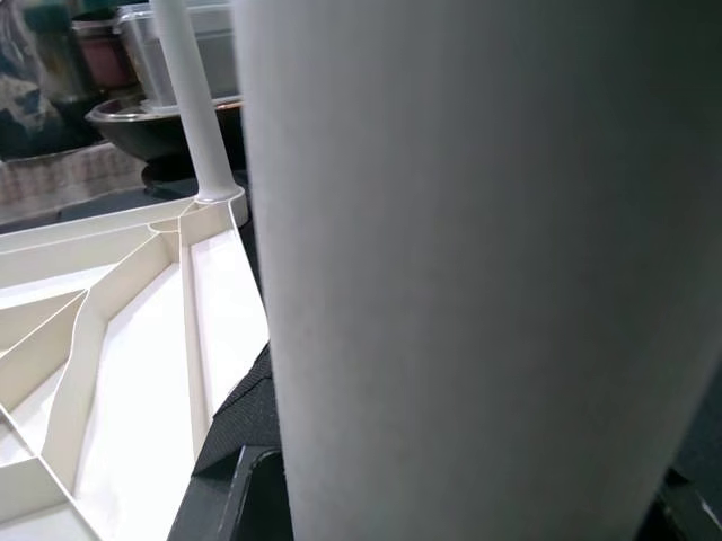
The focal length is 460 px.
Prompt: Give the depth of the surface at (560, 102) relative to the camera. (Unit: m) Round it. Leave out the unit.
Response: 0.04

Prompt: How much farther from the viewer is the surface at (131, 401) than the surface at (51, 520) in m? Round it. Leave out the unit.
Response: 0.06

Prompt: What's the distance between the surface at (37, 234) and the surface at (183, 265) in m? Round it. Leave out the unit.
Response: 0.18

